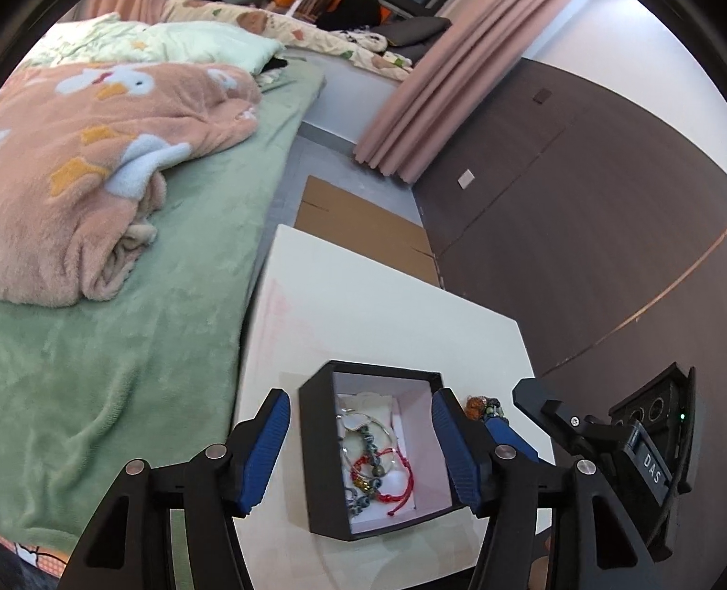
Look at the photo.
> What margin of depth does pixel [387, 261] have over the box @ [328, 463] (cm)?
102.8
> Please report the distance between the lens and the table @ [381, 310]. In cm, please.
32.6
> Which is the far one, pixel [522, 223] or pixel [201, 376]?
pixel [522, 223]
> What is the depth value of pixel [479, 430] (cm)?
8.1
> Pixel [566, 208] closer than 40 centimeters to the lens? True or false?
False
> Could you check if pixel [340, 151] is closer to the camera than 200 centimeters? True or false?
True
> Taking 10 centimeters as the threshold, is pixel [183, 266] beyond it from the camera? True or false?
True
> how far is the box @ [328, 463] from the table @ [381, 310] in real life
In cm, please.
19.4
